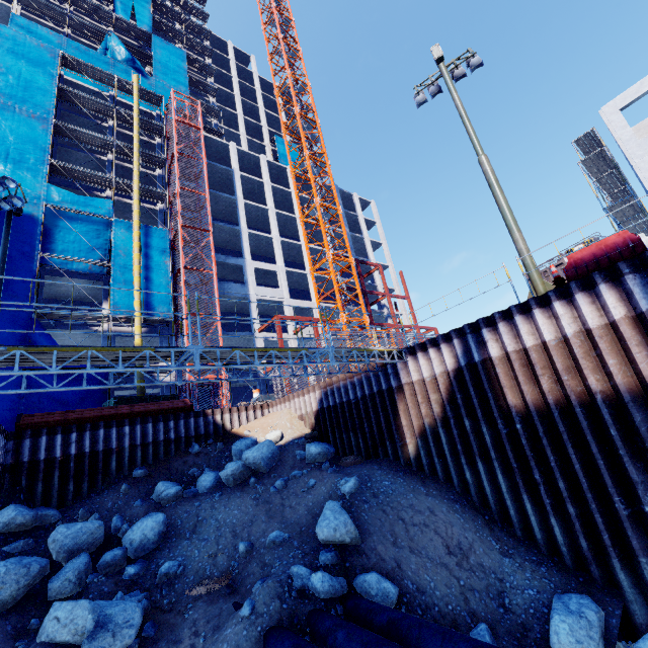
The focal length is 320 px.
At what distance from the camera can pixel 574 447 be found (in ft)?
26.5

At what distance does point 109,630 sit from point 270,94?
69.6 m

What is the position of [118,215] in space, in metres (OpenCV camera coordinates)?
(-18.64, -9.89, 29.45)

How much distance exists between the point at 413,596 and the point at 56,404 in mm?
21002

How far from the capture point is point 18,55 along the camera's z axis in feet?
82.6

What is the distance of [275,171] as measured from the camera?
143 feet

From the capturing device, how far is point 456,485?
34.1 feet

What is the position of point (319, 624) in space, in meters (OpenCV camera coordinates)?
(-0.09, 6.19, 6.68)

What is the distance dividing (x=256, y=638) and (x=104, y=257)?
25.6m

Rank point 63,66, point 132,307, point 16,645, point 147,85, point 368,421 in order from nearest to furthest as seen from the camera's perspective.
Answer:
point 16,645
point 368,421
point 132,307
point 63,66
point 147,85

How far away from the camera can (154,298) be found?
24.5 m

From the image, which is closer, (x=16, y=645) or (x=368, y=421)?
(x=16, y=645)

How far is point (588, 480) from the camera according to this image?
7836 millimetres

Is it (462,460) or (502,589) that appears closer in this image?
(502,589)

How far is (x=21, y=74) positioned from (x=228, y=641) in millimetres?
37817

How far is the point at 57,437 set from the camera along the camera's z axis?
45.5ft

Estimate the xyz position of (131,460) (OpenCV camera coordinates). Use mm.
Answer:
(-9046, 6387, 15195)

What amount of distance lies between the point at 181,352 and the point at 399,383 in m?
8.09

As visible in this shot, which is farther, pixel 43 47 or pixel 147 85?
pixel 147 85

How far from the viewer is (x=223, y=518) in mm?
11406

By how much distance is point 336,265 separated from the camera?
26.0 meters

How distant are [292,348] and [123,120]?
3372 cm

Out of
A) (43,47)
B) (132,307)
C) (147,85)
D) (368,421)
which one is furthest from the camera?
(147,85)
